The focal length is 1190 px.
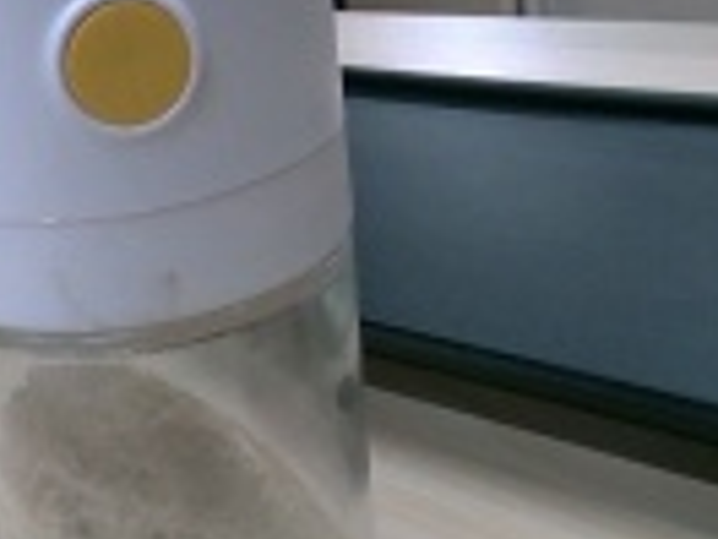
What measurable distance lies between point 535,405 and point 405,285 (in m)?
0.066

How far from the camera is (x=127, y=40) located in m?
0.148

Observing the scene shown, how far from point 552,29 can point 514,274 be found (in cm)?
32.9

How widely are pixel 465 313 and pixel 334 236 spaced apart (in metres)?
0.171

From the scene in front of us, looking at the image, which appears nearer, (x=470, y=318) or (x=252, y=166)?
(x=252, y=166)

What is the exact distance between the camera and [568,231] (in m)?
0.394

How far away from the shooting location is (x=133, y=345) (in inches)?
6.45

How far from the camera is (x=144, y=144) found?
15.3 centimetres

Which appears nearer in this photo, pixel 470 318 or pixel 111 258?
pixel 111 258

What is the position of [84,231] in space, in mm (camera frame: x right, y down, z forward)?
(-37, -5, 156)

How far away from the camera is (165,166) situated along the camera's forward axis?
0.155m

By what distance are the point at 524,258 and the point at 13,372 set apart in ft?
0.764

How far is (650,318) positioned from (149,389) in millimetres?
198

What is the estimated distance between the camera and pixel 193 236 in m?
0.160

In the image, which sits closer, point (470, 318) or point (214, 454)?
point (214, 454)

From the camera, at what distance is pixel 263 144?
161mm

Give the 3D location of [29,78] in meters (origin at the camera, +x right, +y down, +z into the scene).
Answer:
(-0.042, -0.025, 0.148)

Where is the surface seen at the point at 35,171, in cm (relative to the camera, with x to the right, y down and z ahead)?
(-4.3, -1.3, 15.3)

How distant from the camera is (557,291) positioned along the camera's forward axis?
356 millimetres

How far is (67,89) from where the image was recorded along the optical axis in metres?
0.148
